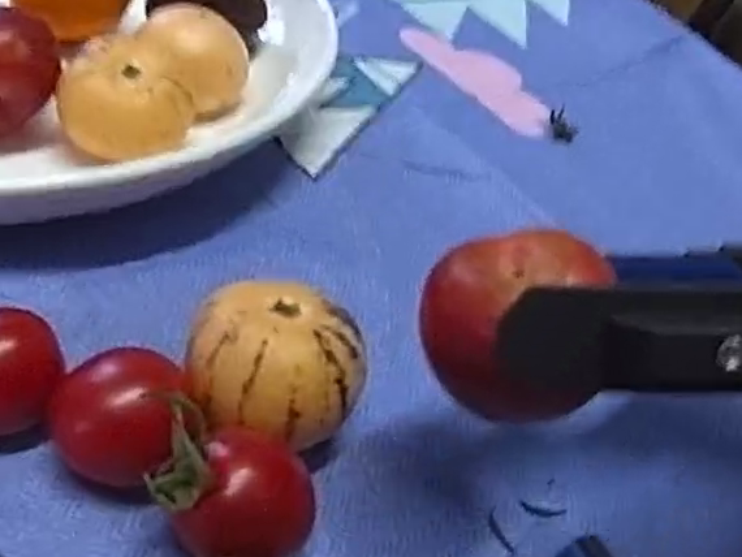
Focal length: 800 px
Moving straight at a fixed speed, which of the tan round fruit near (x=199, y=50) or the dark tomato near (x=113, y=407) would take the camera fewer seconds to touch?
the dark tomato
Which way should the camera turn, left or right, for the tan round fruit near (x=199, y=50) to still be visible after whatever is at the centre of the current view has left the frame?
left
